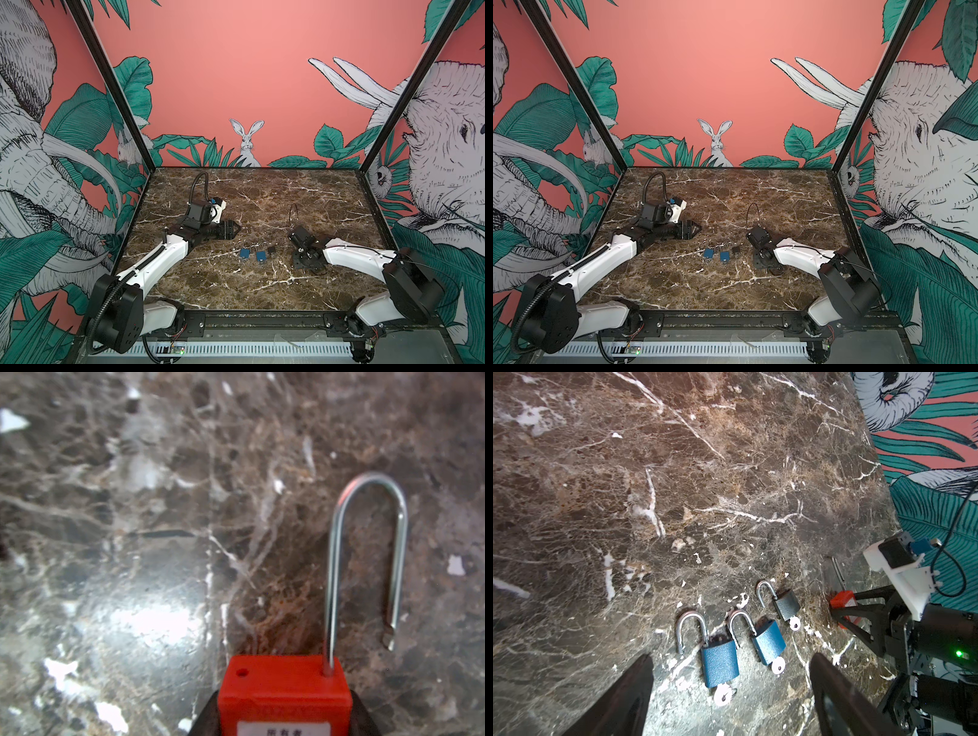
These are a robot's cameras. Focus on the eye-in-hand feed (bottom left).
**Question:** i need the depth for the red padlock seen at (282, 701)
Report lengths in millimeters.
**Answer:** 73 mm

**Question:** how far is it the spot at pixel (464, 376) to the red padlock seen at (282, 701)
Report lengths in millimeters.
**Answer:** 105 mm

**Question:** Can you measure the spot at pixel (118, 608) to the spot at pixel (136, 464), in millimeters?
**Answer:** 47 mm

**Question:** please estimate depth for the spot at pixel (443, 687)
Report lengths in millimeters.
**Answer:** 89 mm

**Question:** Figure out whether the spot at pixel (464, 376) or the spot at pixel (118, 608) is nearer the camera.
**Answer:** The spot at pixel (464, 376)

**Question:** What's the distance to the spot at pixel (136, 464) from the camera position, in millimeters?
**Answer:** 88 mm

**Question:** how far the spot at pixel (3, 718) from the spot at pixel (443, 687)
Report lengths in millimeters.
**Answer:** 170 mm

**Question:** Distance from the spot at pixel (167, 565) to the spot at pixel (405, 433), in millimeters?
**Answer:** 87 mm

